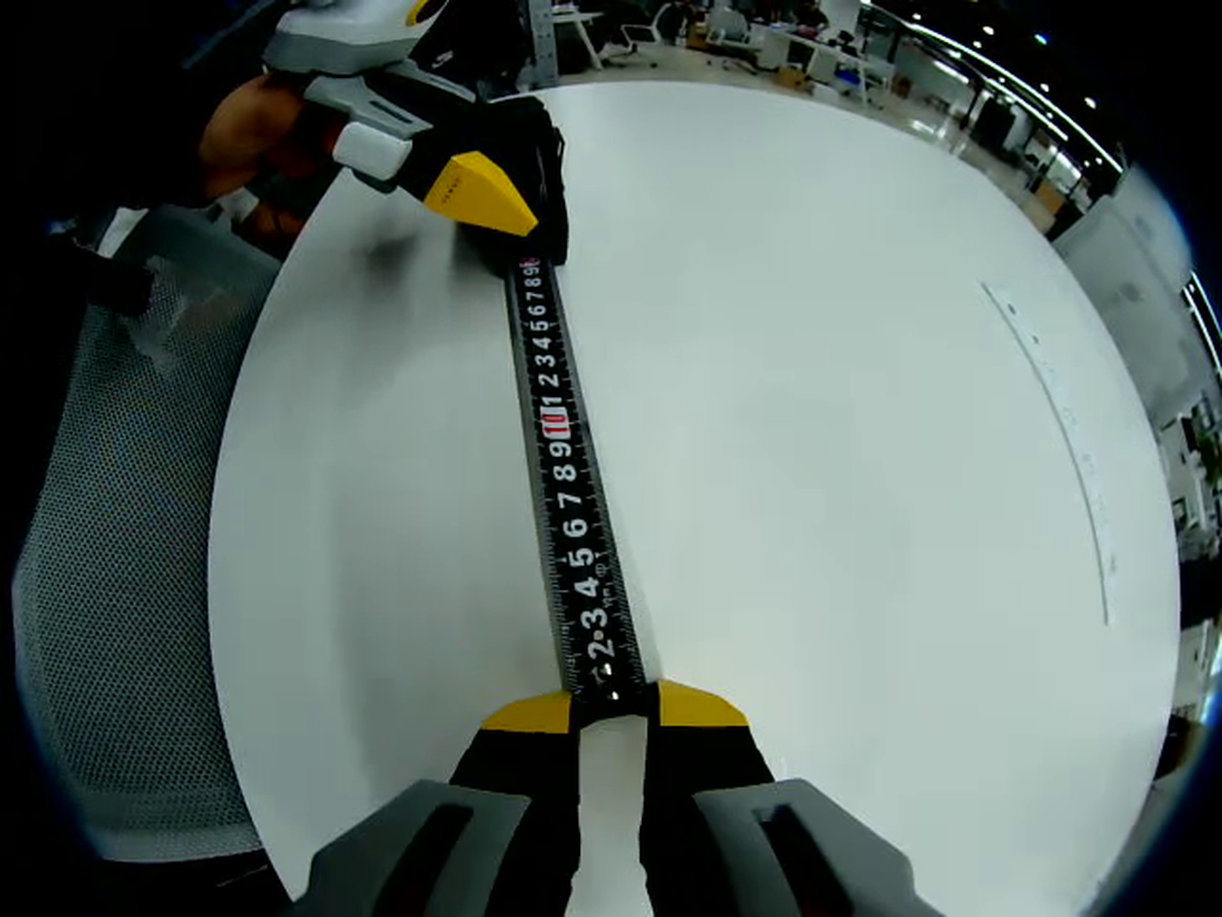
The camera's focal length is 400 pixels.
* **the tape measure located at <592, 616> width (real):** 2.2cm.
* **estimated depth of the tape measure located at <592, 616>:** 11.0cm.
